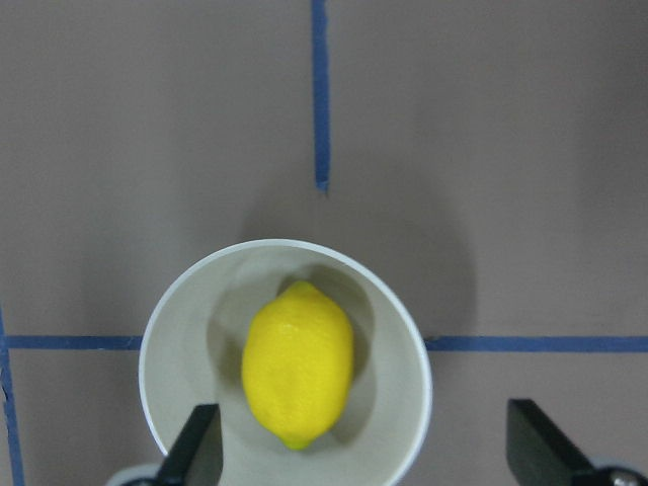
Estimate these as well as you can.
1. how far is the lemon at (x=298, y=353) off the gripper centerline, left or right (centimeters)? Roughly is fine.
3 cm left.
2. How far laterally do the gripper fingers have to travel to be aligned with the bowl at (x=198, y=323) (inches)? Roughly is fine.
3 in left.
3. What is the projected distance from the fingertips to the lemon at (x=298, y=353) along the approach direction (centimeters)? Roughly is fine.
9 cm.
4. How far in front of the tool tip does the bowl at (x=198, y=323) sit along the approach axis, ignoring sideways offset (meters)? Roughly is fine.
0.12 m.
